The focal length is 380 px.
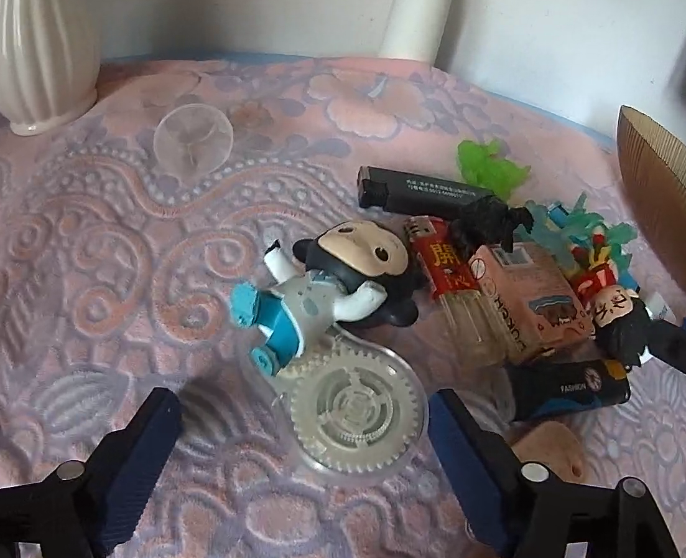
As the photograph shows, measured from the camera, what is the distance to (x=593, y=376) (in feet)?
0.45

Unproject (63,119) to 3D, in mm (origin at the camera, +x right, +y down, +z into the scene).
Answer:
(-179, -108, 185)

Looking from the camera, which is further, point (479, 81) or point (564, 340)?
point (479, 81)

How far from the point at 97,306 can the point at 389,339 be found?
111 millimetres

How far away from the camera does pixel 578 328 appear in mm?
138

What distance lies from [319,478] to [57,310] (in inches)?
4.45

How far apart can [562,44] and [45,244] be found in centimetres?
49.7

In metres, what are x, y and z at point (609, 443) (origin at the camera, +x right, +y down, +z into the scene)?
(0.121, 0.070, 0.127)

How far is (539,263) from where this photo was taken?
0.16 metres

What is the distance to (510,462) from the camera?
7.5 centimetres

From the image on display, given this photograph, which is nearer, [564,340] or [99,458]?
[99,458]

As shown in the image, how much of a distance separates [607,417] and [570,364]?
0.122 ft

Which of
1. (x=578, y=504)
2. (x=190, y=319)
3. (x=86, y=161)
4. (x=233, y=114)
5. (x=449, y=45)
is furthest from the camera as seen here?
(x=449, y=45)

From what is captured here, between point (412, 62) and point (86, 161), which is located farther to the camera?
point (412, 62)

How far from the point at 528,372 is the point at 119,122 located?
0.25m

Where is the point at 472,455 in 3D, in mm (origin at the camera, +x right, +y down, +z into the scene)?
(32, 41, 80)

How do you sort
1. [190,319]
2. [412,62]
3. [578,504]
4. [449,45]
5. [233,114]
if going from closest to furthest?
[578,504] < [190,319] < [233,114] < [412,62] < [449,45]

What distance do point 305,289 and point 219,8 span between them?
0.33 metres

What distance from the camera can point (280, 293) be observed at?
0.347 ft

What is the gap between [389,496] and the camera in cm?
10.5

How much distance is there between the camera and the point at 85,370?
0.346ft

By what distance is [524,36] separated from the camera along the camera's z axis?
0.32m

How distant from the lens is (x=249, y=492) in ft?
0.32
